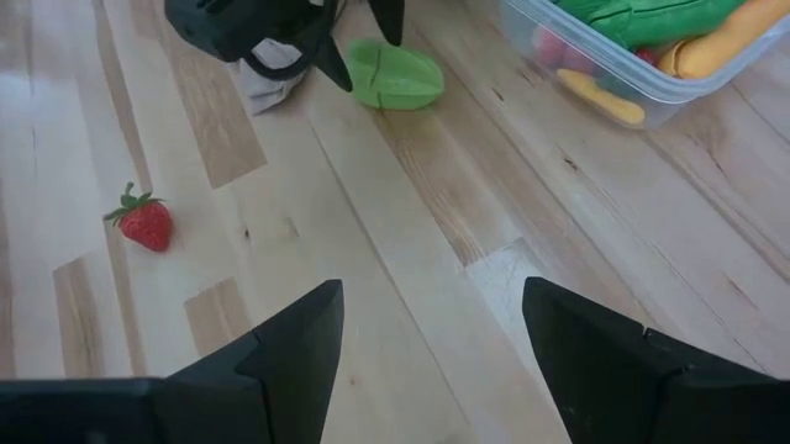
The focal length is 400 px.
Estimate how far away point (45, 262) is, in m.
0.30
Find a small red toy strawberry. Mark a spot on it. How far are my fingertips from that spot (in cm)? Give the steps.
Where the fingertips would meet: at (435, 292), depth ≈ 10.9 cm
Small red toy strawberry: at (143, 220), depth ≈ 27.5 cm
Ahead = object depth - fingertip depth = 27.5 - 10.9 = 16.6 cm
Right of the fingertips ≈ -18.5 cm
Down from the fingertips ≈ -2.2 cm
Straight-line distance = sqrt(ahead^2 + right^2 + down^2) = sqrt(16.6^2 + (-18.5)^2 + (-2.2)^2) = 25.0 cm
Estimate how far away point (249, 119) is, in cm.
33.1
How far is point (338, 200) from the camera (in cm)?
28.9
